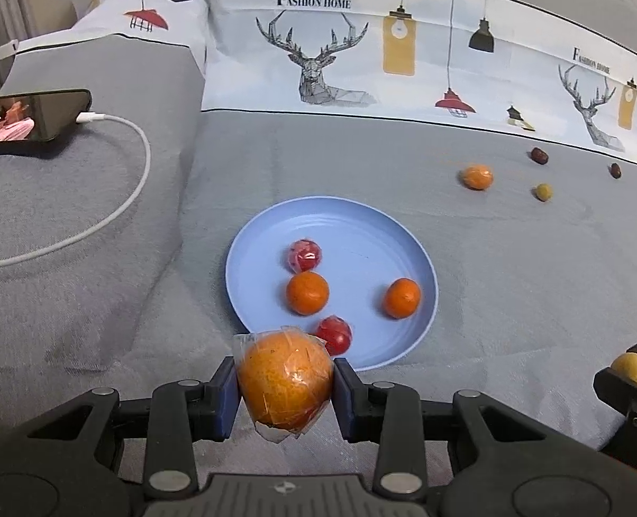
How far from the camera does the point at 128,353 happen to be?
243 mm

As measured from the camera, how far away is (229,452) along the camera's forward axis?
24.4 centimetres

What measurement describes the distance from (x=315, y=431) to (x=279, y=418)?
0.634ft

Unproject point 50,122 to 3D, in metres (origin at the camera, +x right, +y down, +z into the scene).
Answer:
(-0.201, -0.106, 0.235)

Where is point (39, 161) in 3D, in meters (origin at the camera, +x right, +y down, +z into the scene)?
(-0.203, -0.074, 0.230)

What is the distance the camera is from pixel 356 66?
625 mm

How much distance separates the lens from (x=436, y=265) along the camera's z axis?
1.353ft

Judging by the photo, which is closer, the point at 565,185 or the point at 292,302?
the point at 292,302

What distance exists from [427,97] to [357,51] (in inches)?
5.76

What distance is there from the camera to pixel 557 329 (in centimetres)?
37.4

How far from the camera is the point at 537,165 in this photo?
1.861ft

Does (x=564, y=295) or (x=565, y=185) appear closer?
(x=564, y=295)

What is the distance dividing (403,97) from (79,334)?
612 mm

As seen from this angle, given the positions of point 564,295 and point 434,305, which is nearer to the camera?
point 434,305

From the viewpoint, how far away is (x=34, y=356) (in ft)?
0.541

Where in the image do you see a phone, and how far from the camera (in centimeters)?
(8, 121), 23.0 centimeters

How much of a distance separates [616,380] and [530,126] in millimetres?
634

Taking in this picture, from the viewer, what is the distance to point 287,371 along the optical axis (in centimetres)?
12.3
